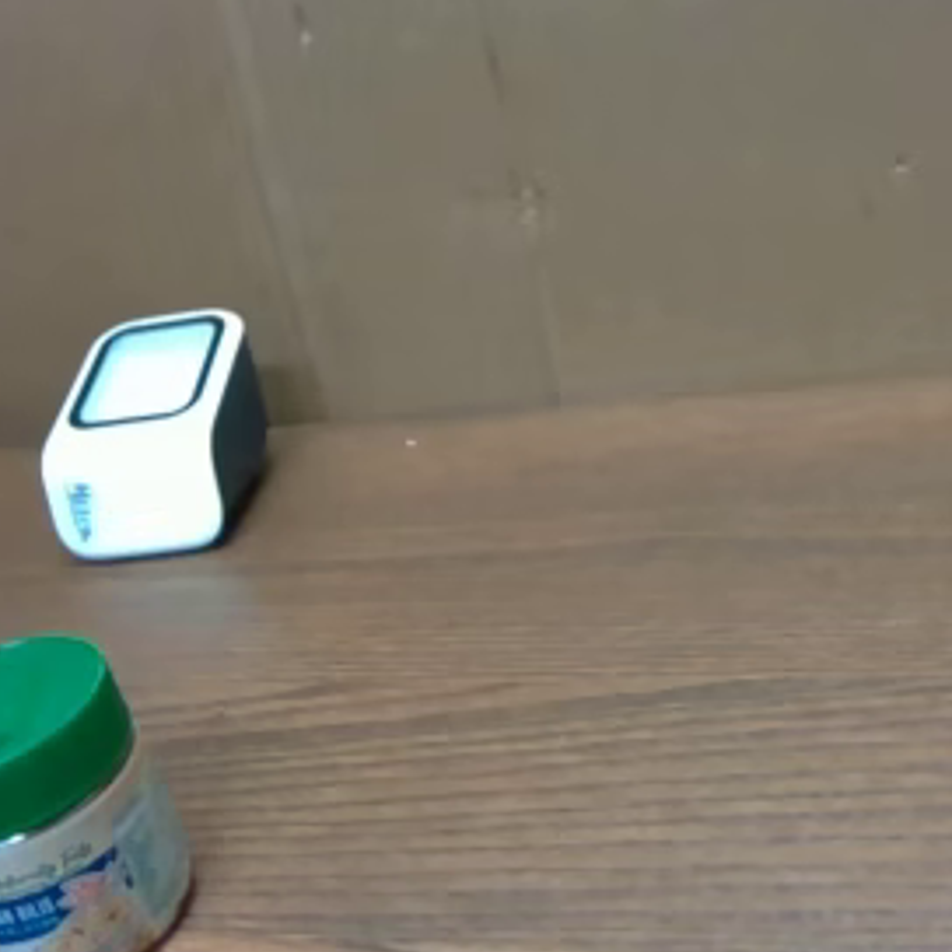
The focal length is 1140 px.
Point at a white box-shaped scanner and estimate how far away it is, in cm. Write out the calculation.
Location: (152, 463)
Endpoints: (46, 446), (262, 423)
Span in the image = √((262 − 46)² + (446 − 423)²) = 217 px
Physical span ≈ 10.8 cm
Distance = focal length × physical span ÷ span in the image = 1140 × 10.8 ÷ 217 = 56.7 cm
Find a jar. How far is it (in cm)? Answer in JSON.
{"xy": [5, 747], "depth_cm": 29.9}
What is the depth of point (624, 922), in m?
0.318
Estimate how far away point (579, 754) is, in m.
0.383
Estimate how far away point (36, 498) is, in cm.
66.7
